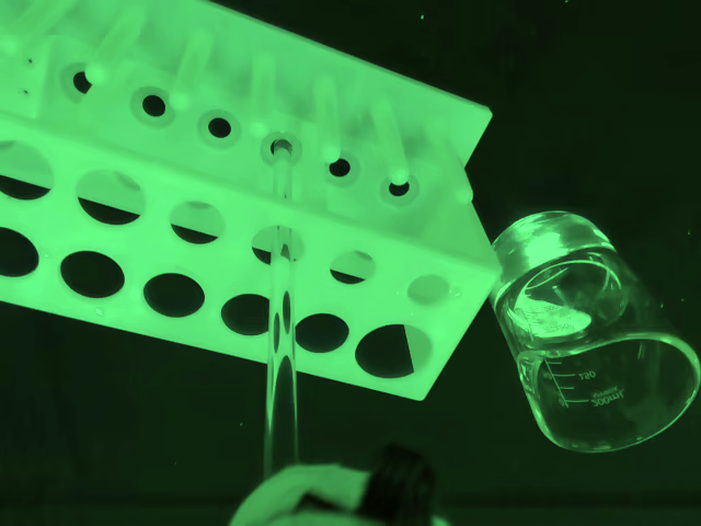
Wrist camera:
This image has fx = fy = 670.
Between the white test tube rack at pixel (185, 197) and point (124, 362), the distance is 19 cm.
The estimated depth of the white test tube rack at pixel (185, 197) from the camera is 22 cm.
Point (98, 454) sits 41 cm from the camera.
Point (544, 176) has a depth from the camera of 32 cm.
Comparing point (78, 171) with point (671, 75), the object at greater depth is point (671, 75).
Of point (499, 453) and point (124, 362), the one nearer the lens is point (124, 362).
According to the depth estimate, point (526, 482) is 45 cm from the camera.
